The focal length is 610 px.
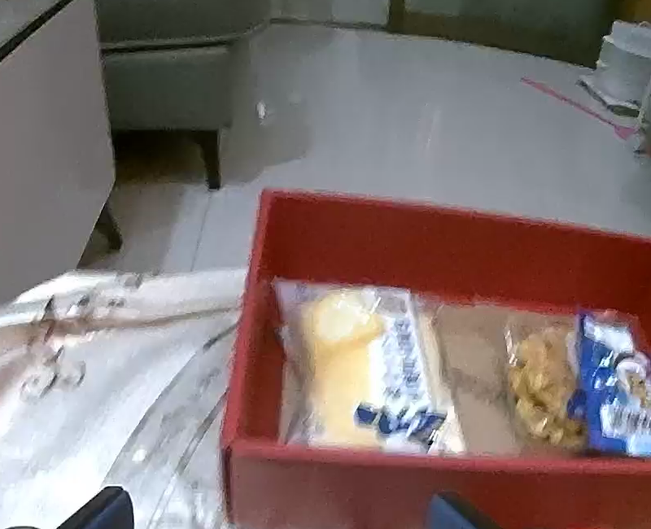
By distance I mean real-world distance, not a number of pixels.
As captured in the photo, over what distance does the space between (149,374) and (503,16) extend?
5.757 ft

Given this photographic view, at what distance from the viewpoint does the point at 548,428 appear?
29.6 cm

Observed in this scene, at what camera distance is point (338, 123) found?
1.20 meters

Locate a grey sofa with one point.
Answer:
(177, 6)

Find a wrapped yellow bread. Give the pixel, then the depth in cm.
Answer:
(356, 371), 29.2 cm

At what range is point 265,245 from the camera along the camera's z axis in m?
0.32

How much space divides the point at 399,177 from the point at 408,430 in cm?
82.1

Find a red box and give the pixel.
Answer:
[438, 486]

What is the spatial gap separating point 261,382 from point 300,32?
1540 mm

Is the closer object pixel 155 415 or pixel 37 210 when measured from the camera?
pixel 155 415

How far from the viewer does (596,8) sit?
164.6 cm

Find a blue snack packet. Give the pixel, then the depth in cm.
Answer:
(629, 386), 28.7 cm

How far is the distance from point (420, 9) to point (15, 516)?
1793 millimetres

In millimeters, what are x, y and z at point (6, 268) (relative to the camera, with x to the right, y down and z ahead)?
(-259, -3, 447)

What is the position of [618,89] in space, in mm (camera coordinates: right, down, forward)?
(796, -500, 1469)

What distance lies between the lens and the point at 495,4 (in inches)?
66.82

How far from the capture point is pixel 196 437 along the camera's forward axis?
0.953 ft

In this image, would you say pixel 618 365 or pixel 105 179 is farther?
pixel 105 179

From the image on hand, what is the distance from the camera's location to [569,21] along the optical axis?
168.8cm

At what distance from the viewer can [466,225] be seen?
362 millimetres

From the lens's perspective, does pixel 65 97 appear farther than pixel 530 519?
Yes
